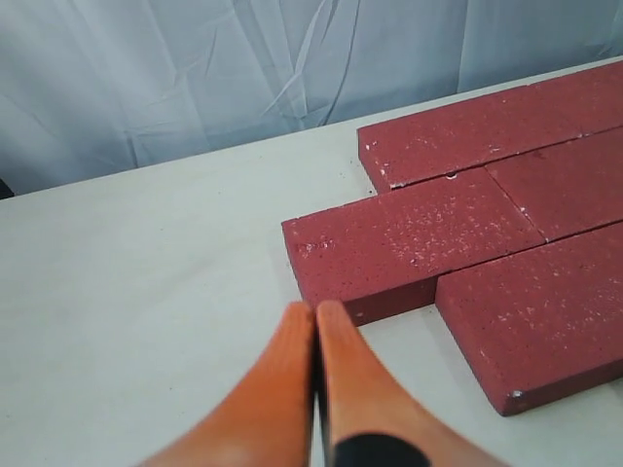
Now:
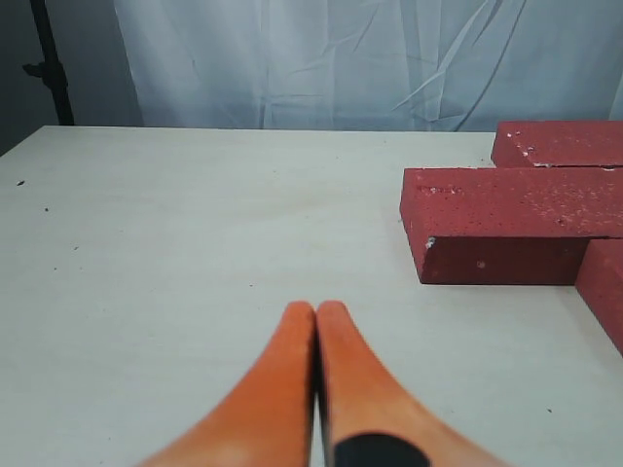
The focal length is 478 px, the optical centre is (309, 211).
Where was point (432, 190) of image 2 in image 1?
[308, 247]
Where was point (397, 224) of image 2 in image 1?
[287, 268]
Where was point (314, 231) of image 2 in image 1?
[214, 299]
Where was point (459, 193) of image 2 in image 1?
[331, 245]
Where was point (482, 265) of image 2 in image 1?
[360, 314]
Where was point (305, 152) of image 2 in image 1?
[186, 192]
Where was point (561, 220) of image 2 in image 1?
[415, 259]
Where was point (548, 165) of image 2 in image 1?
[402, 185]
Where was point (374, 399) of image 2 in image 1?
on the gripper
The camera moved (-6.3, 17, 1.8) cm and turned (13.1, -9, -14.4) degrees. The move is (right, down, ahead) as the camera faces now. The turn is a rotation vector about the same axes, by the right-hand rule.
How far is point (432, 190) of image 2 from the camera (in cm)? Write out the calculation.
Match in image 1: (308, 247)
Lens distortion: small
Without the rotation = (308, 247) rotated by (-13.1, 9, 14.4) degrees = (361, 369)
Shift in y = 369 - 190 = 179 px
Pixels from centre = 369 - 211 = 158 px
Depth = (focal length × move down - pixels from centre × move ahead) / shift = (478 × 17 - 158 × 1.8) / 179 = (8126 - 284.4) / 179 = 7841.6 / 179 = 43.8 cm
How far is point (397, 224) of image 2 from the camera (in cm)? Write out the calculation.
Match in image 1: (287, 268)
Lens distortion: small
Without the rotation = (287, 268) rotated by (-13.1, 9, 14.4) degrees = (334, 385)
Shift in y = 385 - 224 = 161 px
Pixels from centre = 385 - 211 = 174 px
Depth = (focal length × move down - pixels from centre × move ahead) / shift = (478 × 17 - 174 × 1.8) / 161 = (8126 - 313.2) / 161 = 7812.8 / 161 = 48.5 cm
